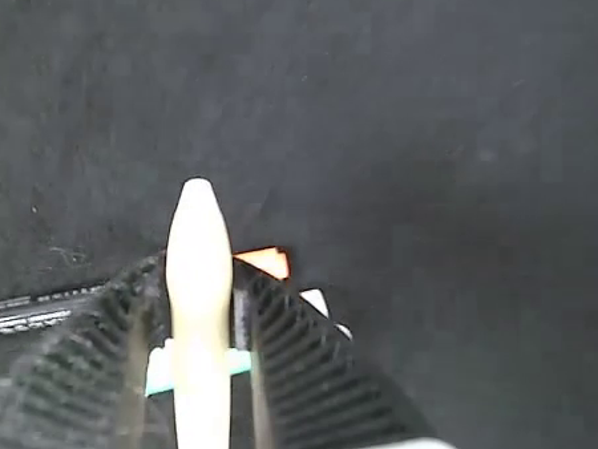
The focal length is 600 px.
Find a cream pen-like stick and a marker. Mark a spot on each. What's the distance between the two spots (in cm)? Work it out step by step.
Cream pen-like stick: pixel (197, 249), depth ≈ 12.4 cm
Marker: pixel (44, 310), depth ≈ 18.6 cm
Offset across the image ≈ 5.6 cm
Depth offset = 18.6 − 12.4 = 6.2 cm
Total distance = √(offset across the image² + depth offset²) = √(5.6² + 6.2²) = 8.4 cm
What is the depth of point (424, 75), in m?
0.181
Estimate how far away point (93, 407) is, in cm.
8.9
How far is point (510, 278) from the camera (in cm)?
19.3
